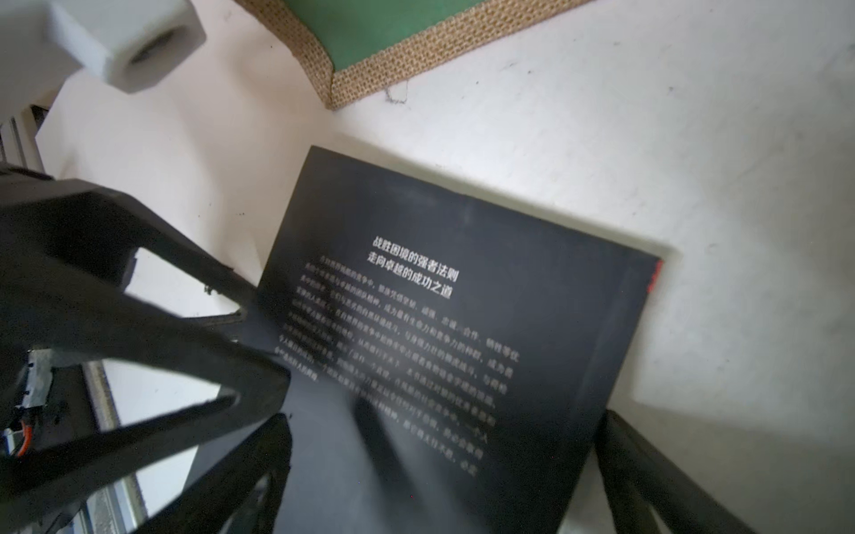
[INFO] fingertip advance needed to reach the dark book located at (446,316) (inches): 1.0
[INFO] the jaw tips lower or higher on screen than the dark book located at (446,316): lower
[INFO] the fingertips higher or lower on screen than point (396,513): higher
